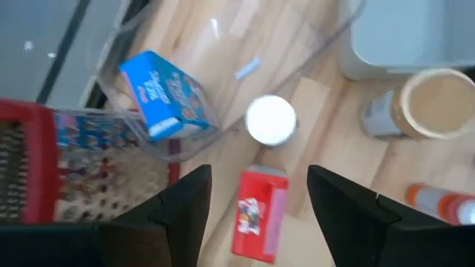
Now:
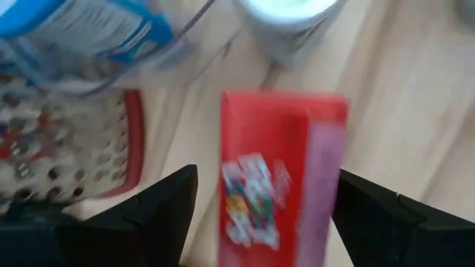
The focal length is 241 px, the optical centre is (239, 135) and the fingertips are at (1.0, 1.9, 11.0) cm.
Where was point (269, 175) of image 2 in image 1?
[257, 207]
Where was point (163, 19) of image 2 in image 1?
[206, 123]
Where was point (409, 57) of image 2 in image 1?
[340, 148]
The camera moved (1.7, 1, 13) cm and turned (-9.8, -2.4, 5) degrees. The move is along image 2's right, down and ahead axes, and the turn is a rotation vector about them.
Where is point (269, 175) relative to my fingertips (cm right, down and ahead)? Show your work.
In image 1: (257, 207)
Lens distortion: small, but the parallax is too slight for a reliable depth
Depth by eye ≈ 7.8 cm
Right of the camera = (x − centre x) × depth ÷ focal length = (269 − 239) × 7.8 ÷ 241 = 1.0 cm
Down from the camera = (y − centre y) × depth ÷ focal length = (175 − 135) × 7.8 ÷ 241 = 1.3 cm
From the fingertips = (right, down, depth) − fingertips = (1.0, 1.3, 7.8) − (1.0, 1.9, 11.0) = (0.0, -0.6, -3.2) cm
Between the fingers? maybe
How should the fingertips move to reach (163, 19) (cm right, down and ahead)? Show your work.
In image 1: (206, 123)
Lens distortion: small
Without the rotation = (206, 123) rotated by (9.8, 2.4, -5) degrees = (213, 84)
Disparity in y = 84 − 19 = 65 px
Pixels from centre = 84 − 135 = -51 px
Depth = (focal length × move down − pixels from centre × move ahead) ÷ disparity = (241 × 1 − (-51) × 13) ÷ 65 = (241 − (-663)) ÷ 65 = 904 ÷ 65 = 13.9 cm
Right of the camera = (x − centre x) × depth ÷ focal length = (163 − 239) × 13.9 ÷ 241 = -4.4 cm
Down from the camera = (y − centre y) × depth ÷ focal length = (19 − 135) × 13.9 ÷ 241 = -6.7 cm
From the fingertips = (right, down, depth) − fingertips = (-4.4, -6.7, 13.9) − (1.0, 1.9, 11.0) = (-5.4, -8.6, 2.9) cm
Between the fingers? no
